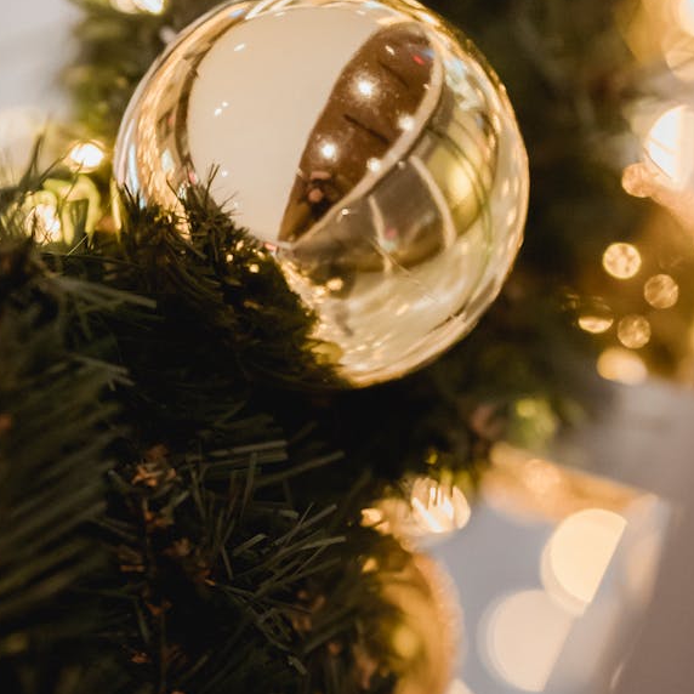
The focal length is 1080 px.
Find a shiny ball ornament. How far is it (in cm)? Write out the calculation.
Location: (341, 163)
Opposite edges: (187, 30), (496, 293)
Apparent size = √((496 - 187)² + (293 - 30)²) = 406 px
Real size ≈ 7.5 cm
Distance from the camera = focal length · real size / apparent size = 1080 · 7.5 / 406 = 20.0 cm
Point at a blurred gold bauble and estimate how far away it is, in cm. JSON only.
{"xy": [417, 667], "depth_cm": 27.7}
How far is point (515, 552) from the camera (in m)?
0.381
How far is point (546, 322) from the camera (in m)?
0.287
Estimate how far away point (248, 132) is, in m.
0.197
